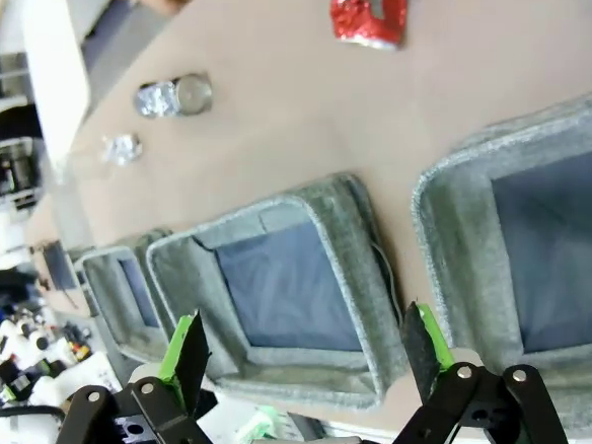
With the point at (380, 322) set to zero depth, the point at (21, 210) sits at 4.28 m.
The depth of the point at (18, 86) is 3.88 m.
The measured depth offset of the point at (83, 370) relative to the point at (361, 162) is 1.20 m.
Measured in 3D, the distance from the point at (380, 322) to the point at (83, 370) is 1.78 m.
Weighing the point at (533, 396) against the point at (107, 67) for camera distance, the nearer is the point at (533, 396).
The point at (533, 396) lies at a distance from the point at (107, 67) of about 2.62 m.
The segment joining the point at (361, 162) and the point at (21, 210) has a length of 6.02 m.
